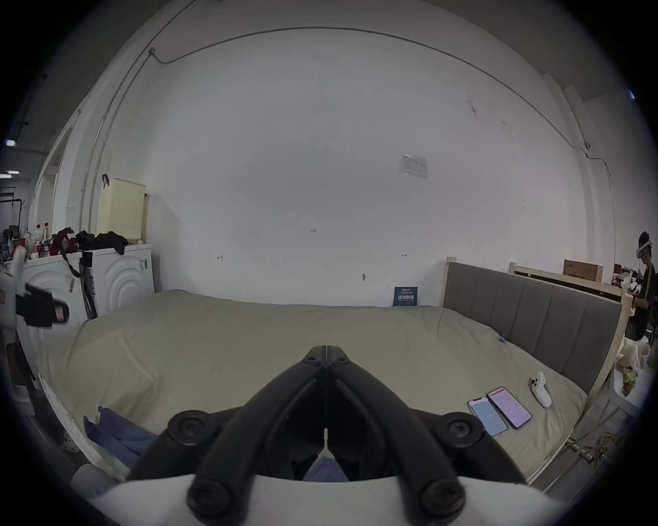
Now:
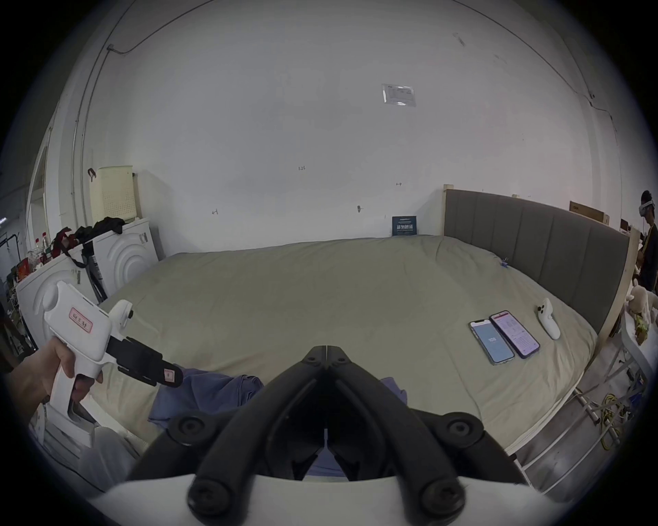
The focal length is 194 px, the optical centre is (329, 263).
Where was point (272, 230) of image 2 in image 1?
[275, 287]
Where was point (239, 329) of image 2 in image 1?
[245, 399]
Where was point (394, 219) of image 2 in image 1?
[396, 289]
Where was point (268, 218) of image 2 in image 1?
[273, 275]
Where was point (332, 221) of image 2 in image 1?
[336, 287]
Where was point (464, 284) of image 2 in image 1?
[464, 362]
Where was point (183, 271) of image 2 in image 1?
[180, 313]
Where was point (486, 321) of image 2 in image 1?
[484, 398]
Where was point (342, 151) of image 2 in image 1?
[354, 218]
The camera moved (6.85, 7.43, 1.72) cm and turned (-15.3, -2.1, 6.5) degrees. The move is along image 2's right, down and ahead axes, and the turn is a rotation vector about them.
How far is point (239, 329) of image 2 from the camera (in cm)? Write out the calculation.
Match in image 1: (245, 399)
Lens distortion: too large to triangulate
Depth by eye: about 44.1 cm
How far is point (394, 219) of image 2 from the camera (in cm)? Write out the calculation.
Match in image 1: (396, 289)
Lens distortion: small
Without the rotation = (396, 289) rotated by (15.3, 2.1, -6.5) degrees = (404, 229)
Shift in x = 404 - 394 = 10 px
Pixels from centre = 404 - 329 = 75 px
Depth = (focal length * move right - pixels from centre * move ahead) / shift = (194 * 6.85 - 75 * 1.72) / 10 = (1328.9 - 129) / 10 = 1199.9 / 10 = 120.0 cm
